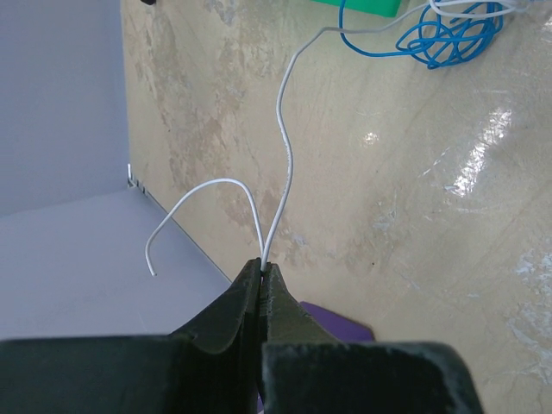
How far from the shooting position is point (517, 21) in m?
0.185

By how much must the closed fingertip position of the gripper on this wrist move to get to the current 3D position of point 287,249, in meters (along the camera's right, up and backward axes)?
(0.015, -0.021, -0.238)

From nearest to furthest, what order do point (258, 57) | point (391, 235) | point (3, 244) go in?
1. point (391, 235)
2. point (258, 57)
3. point (3, 244)

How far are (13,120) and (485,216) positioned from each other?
67.7 cm

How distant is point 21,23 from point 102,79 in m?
0.128

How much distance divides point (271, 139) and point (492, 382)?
0.287m

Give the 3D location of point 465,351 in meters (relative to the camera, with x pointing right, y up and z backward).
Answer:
(0.145, -0.111, -0.262)

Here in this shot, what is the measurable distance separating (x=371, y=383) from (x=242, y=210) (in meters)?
0.403

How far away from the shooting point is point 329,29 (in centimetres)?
26.8

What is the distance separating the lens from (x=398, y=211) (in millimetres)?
271

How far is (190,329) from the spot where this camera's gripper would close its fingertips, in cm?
7.4

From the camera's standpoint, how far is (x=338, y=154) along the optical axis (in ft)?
0.977

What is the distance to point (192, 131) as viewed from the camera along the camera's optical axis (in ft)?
1.526

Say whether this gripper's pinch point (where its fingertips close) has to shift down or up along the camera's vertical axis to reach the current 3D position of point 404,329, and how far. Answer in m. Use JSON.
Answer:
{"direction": "down", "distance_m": 0.083}

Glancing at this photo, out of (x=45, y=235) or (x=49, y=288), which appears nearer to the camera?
(x=49, y=288)

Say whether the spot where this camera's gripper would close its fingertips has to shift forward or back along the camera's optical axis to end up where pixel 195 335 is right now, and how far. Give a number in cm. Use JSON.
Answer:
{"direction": "back", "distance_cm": 7.8}

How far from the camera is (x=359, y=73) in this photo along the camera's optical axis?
26.2cm

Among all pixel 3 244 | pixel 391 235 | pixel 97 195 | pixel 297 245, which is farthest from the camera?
pixel 97 195

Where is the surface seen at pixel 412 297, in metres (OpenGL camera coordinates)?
(0.111, -0.074, -0.283)

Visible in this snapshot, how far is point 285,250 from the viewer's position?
0.389 meters

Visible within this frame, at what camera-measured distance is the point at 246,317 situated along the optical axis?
3.29 inches

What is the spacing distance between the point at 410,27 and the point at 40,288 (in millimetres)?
593

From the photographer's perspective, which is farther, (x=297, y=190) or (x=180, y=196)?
(x=180, y=196)

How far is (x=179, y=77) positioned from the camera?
17.74 inches

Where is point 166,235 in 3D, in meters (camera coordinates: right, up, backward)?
(-0.223, -0.049, -0.654)

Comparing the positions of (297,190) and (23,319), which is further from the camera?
(23,319)

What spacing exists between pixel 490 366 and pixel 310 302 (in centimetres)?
18.2
